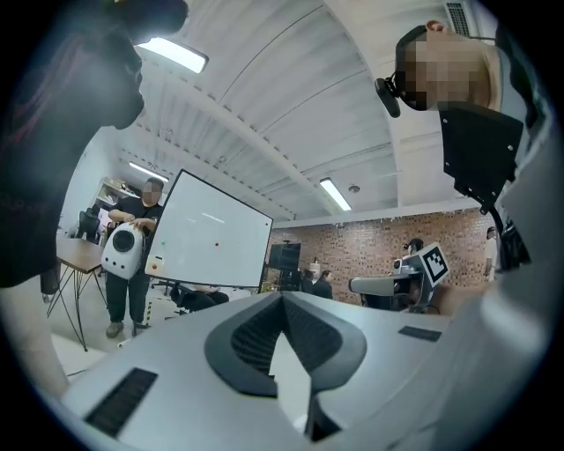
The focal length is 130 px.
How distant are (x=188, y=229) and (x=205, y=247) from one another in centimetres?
24.8

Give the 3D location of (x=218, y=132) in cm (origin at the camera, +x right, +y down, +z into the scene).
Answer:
(-125.3, -173.5, 212.4)

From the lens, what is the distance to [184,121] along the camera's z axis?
181.3 cm

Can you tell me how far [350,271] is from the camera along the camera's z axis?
335.3 centimetres

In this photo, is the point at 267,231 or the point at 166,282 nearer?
the point at 267,231

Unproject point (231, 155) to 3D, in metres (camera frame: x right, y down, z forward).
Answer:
(-1.200, -1.528, 2.724)

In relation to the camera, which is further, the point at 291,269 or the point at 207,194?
the point at 291,269

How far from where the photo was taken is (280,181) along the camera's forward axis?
3.492 m

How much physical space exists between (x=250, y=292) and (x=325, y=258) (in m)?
3.057

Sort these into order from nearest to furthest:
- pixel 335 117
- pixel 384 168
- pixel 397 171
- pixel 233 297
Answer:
pixel 335 117, pixel 397 171, pixel 384 168, pixel 233 297

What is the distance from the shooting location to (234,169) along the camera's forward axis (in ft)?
10.550

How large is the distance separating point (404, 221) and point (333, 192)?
227.0 cm

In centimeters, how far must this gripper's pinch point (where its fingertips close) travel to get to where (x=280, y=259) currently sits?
415.4

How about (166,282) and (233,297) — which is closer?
(166,282)

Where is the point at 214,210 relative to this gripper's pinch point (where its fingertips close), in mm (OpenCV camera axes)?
(-753, -177, 1217)

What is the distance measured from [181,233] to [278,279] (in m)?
4.097

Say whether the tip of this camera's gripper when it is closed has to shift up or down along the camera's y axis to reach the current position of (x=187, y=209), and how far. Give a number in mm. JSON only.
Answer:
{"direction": "up", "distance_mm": 180}

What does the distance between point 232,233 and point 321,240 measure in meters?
3.382

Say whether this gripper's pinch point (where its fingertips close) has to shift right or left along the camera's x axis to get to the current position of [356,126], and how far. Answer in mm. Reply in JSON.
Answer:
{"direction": "right", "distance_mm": 1120}

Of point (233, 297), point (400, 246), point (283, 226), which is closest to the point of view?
point (400, 246)

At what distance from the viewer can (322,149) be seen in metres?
2.246

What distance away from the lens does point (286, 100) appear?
4.906 ft

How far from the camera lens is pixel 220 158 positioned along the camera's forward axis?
9.308ft

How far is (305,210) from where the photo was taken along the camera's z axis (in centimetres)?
491.9

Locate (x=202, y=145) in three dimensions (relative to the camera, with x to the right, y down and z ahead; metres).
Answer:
(-1.825, -1.714, 2.451)

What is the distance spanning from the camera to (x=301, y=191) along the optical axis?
3802 mm

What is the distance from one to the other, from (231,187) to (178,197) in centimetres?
286.4
